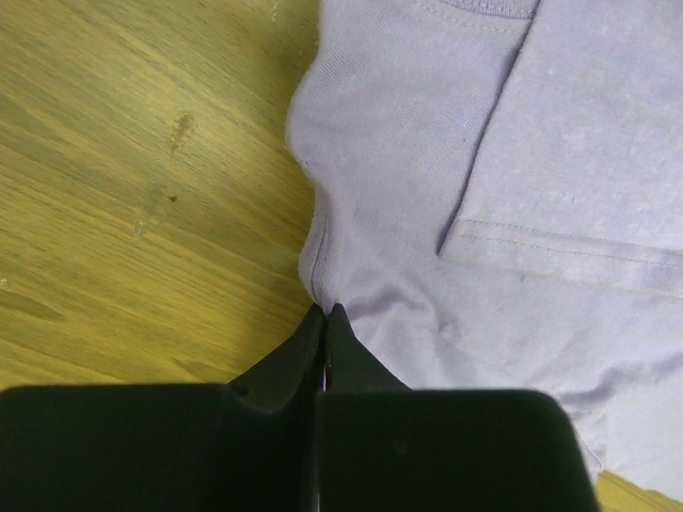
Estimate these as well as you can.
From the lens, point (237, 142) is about 5.8 in away.
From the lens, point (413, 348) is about 7.7 in away.
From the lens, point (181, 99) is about 5.4 in away.
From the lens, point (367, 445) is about 1.2 in away.
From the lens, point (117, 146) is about 5.7 in away.
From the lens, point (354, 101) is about 5.5 in away.
